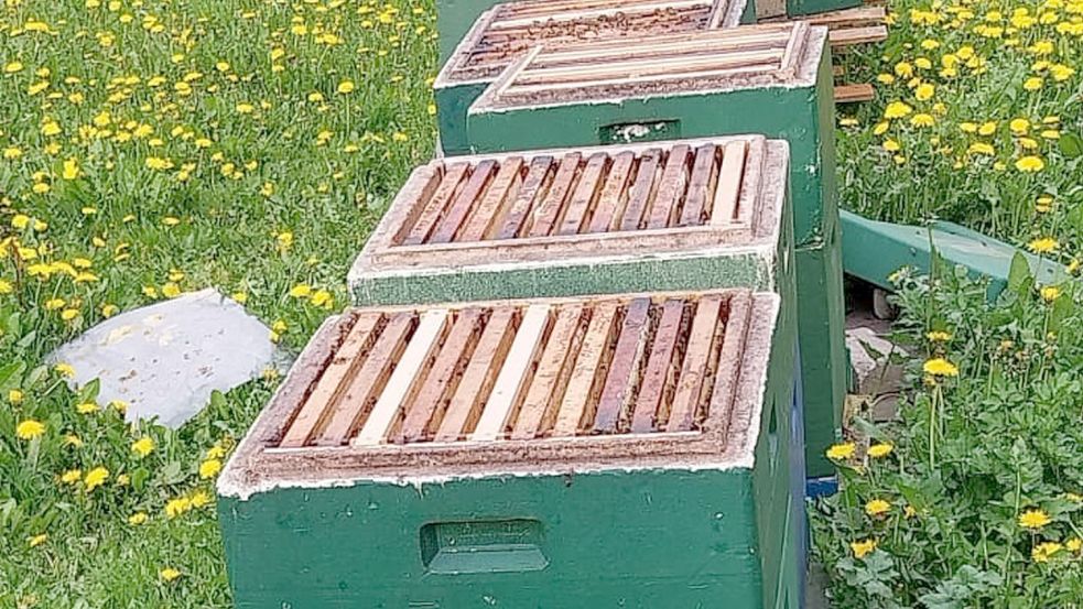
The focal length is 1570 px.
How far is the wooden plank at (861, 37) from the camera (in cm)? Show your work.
Edges: (828, 39), (887, 32)
Physical span ~ 22.6 cm
Apparent span = sqrt((887 - 828)**2 + (39 - 32)**2) = 59 px
Depth = focal length * physical span / apparent span = 1570 * 22.6 / 59 = 601.4 cm
